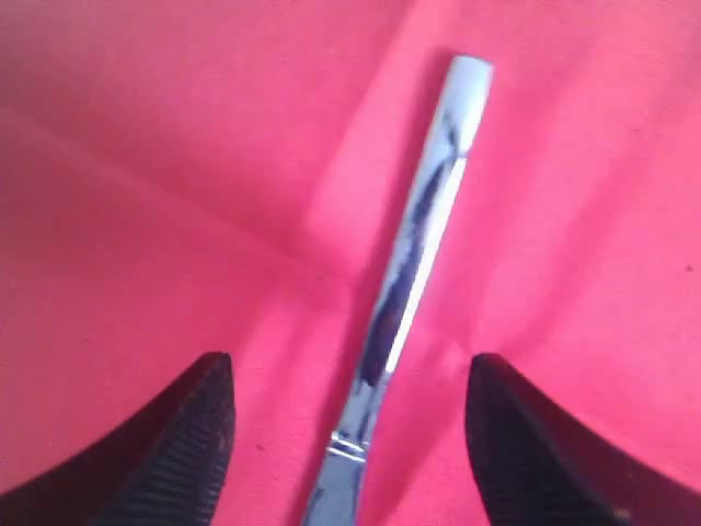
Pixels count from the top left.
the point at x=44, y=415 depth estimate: 16.3cm
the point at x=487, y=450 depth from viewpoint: 10.5cm
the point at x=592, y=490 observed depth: 6.9cm
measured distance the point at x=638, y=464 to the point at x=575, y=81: 9.4cm
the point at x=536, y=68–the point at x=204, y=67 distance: 8.6cm
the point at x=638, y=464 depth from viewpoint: 7.7cm
